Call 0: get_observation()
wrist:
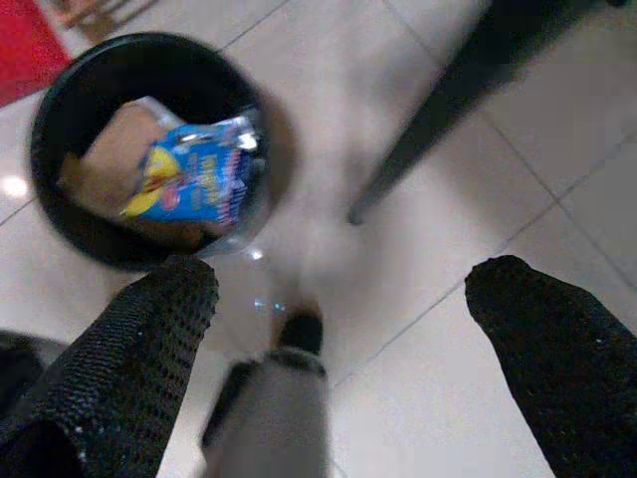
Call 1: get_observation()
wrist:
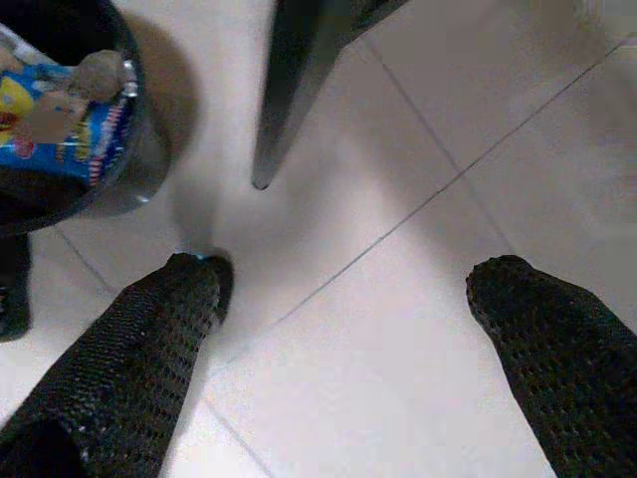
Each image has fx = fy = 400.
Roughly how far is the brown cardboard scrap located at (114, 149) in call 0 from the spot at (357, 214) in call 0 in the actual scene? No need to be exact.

14 in

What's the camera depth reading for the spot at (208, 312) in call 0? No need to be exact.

4 in

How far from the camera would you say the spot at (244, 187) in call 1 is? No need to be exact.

23 in

